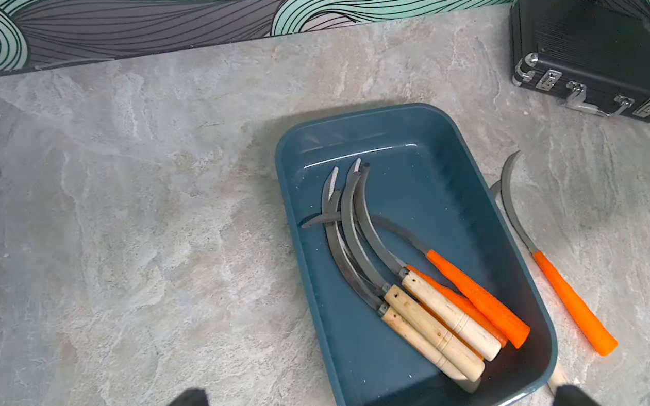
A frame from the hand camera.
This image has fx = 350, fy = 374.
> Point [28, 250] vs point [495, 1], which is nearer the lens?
Point [28, 250]
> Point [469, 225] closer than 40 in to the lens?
Yes
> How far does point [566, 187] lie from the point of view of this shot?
19.6 in
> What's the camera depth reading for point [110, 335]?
15.9 in
